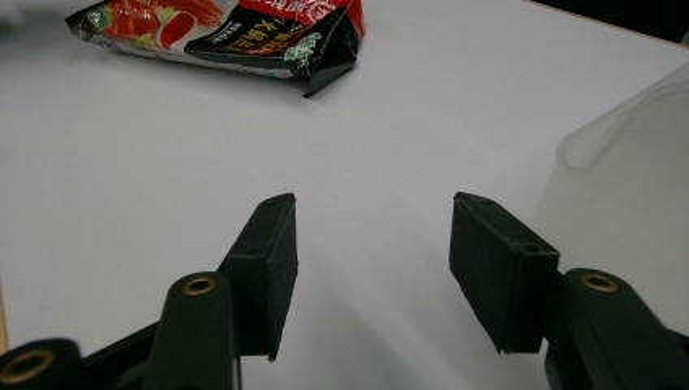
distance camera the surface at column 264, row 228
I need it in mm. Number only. 80
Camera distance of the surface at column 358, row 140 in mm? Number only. 217
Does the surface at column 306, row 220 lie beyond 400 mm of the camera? no
